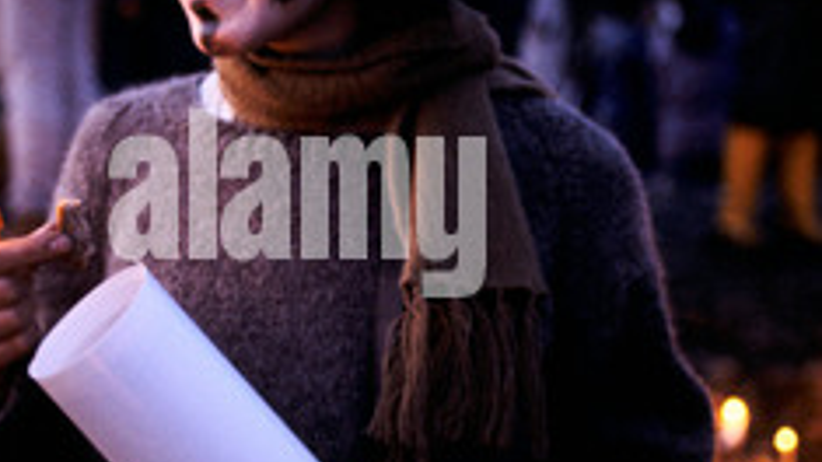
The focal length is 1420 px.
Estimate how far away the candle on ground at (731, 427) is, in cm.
365.5
